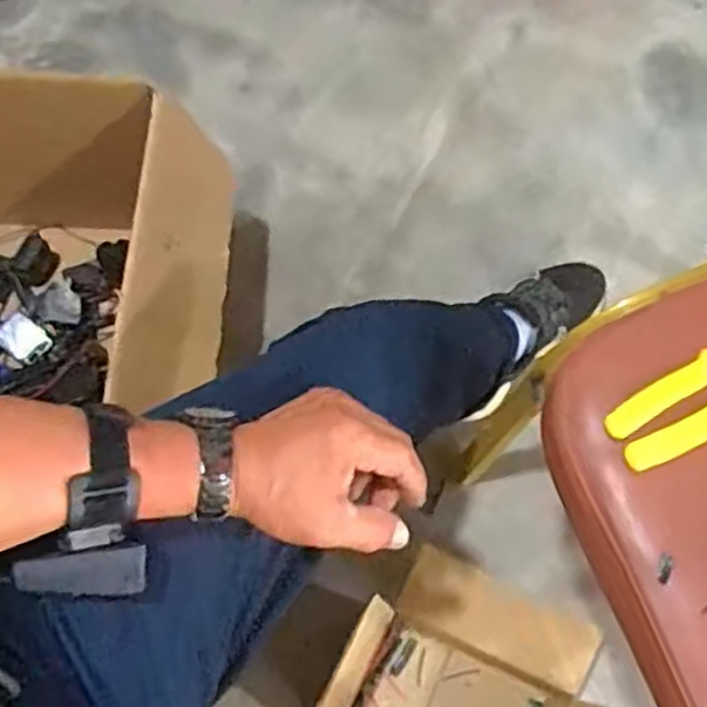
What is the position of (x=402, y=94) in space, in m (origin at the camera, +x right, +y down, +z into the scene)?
(0.072, -0.379, 1.156)

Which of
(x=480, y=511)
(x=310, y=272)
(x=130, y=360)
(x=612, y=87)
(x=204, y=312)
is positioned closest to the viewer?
(x=130, y=360)

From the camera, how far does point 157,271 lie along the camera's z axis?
76.9 cm

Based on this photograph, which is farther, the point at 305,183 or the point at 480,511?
the point at 305,183

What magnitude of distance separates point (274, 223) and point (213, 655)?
2.127ft

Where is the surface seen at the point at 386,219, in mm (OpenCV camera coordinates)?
(44, -181, 1083)

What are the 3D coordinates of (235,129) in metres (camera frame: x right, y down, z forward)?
(-0.167, -0.317, 1.139)

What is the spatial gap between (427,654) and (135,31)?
94.7 cm

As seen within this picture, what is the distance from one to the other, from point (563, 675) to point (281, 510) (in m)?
0.444

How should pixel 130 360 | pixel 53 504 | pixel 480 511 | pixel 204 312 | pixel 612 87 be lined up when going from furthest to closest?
pixel 612 87, pixel 480 511, pixel 204 312, pixel 130 360, pixel 53 504

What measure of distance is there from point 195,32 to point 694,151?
2.499ft

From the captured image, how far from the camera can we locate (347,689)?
74.4cm

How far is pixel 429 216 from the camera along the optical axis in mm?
1094

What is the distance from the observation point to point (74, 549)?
1.538 ft

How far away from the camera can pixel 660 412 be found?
1.695ft

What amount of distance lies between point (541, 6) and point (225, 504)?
3.372 ft

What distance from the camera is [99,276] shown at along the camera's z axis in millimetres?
988

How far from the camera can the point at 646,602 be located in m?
0.484

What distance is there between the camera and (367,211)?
108.5 cm

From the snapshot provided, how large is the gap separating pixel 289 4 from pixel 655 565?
1.048m

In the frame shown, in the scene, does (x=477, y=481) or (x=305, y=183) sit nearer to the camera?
(x=477, y=481)

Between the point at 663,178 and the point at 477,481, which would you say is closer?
the point at 477,481

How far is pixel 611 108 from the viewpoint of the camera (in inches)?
45.50
